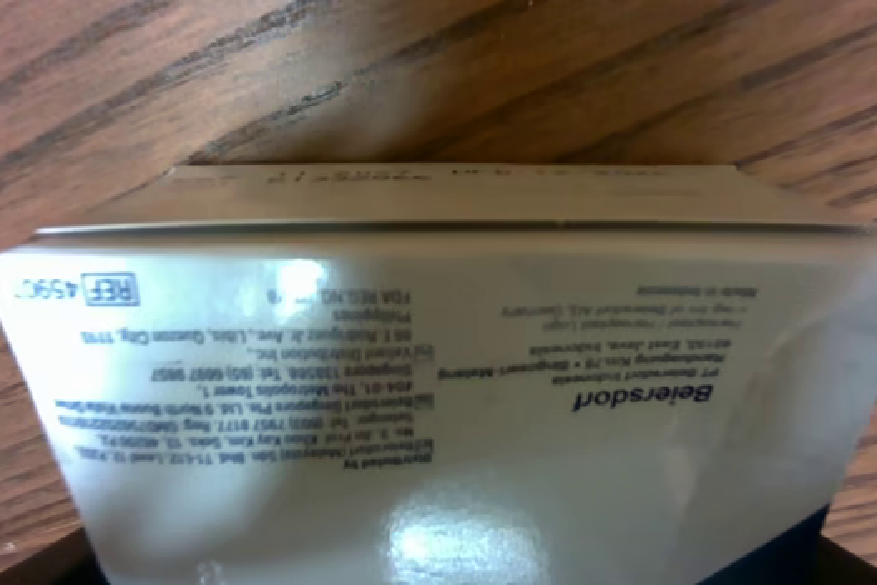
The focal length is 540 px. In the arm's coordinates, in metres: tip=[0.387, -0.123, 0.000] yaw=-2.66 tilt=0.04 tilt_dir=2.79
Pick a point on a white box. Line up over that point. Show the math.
White box: at (432, 379)
Going straight down, the gripper lands at: (438, 471)
Offset right in the image ≈ -0.001 m
Offset up in the image ≈ 0.045 m
Image right, in the arm's axes = (cos(yaw), sin(yaw)) = (cos(-2.66), sin(-2.66)) = (-0.886, -0.463)
Image up, in the arm's axes = (-sin(yaw), cos(yaw)) = (0.463, -0.886)
Move = offset right × image right + offset up × image up = -0.001 × (-0.886, -0.463) + 0.045 × (0.463, -0.886) = (0.022, -0.039) m
Target = tip + move = (0.387, -0.123) + (0.022, -0.039) = (0.409, -0.162) m
Distance to move = √(0.022² + (-0.039)²) = 0.045 m
Already lined up (within 0.02 m)? 0.045 ≥ 0.02, so no
